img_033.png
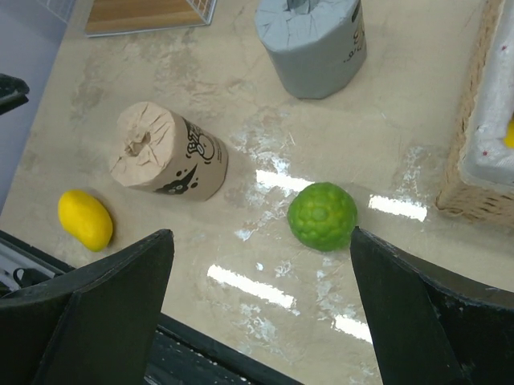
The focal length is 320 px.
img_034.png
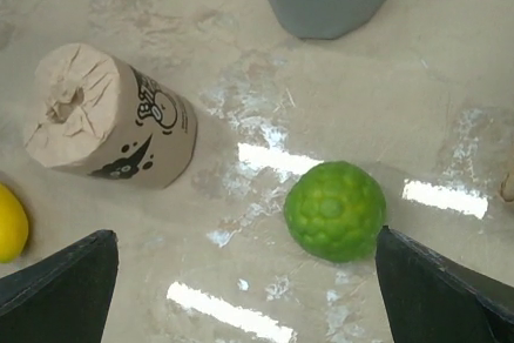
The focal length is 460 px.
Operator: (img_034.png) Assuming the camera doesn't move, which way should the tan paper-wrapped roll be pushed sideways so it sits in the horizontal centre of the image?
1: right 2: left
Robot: 1
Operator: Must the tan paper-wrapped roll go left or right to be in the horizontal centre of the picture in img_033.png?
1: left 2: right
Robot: 2
